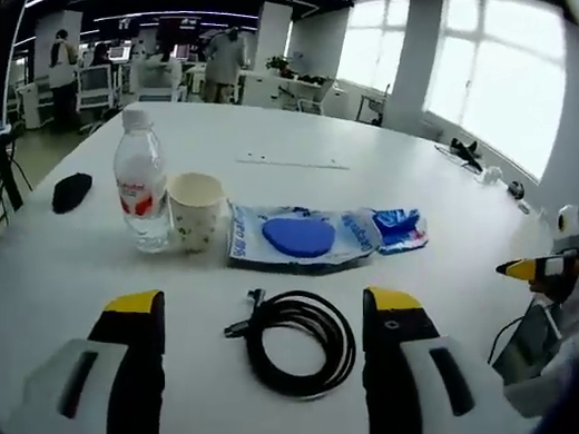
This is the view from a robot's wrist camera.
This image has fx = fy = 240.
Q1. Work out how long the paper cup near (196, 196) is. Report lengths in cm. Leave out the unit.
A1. 9.6

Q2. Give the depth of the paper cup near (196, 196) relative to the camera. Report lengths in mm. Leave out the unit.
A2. 271

